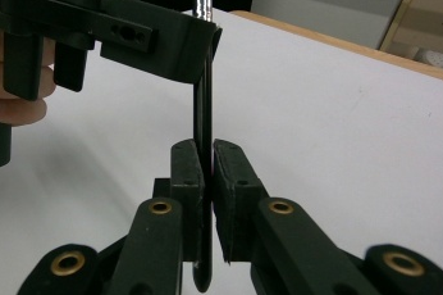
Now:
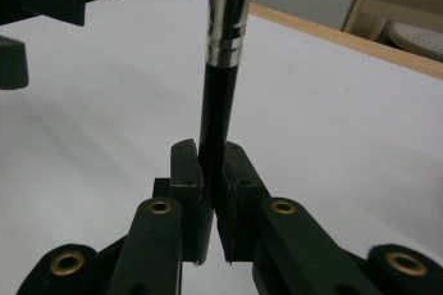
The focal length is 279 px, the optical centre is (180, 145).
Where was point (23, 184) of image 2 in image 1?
[106, 198]
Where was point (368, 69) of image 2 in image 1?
out of view
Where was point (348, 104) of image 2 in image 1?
[434, 130]
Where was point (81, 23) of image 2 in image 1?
moved
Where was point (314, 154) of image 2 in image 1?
[410, 182]
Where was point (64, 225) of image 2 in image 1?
hidden
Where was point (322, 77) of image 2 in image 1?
[396, 102]
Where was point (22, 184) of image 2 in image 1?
[105, 198]
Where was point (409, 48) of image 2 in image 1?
out of view
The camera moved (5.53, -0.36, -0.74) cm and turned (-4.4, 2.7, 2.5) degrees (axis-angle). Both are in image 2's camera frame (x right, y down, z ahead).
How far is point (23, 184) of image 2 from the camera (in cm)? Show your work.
Same point in image 1: (106, 198)
Lens distortion: small
Without the rotation = (106, 198) rotated by (4.4, -2.7, -2.5) degrees = (95, 180)
Parallax in x = 95 - 23 = 72 px
Pixels from centre = 95 - 180 = -85 px
Depth = (focal length · move right - pixels from centre · move ahead) / parallax = (279 · 5.53 - (-85) · (-0.74)) / 72 = (1542.87 - 62.9) / 72 = 1479.97 / 72 = 20.6 cm
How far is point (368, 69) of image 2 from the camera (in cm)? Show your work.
Same point in image 1: out of view, so can't triangulate
Depth by eye ≈ 31.2 cm
